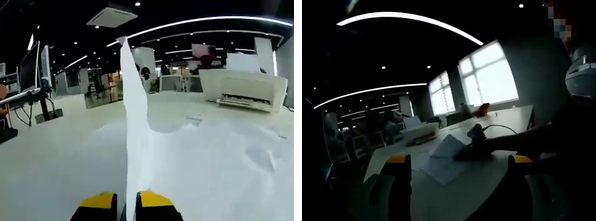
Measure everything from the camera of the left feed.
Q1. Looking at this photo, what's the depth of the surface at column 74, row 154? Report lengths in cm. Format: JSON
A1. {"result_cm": 20.7}

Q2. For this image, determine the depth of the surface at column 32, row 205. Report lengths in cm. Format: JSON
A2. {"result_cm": 8.8}

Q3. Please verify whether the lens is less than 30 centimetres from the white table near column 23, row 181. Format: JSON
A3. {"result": true}

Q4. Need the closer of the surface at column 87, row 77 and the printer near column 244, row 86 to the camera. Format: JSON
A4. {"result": "printer near column 244, row 86"}

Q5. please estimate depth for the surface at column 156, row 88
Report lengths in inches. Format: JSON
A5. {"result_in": 114.3}

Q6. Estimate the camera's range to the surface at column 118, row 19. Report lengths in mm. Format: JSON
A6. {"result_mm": 2874}

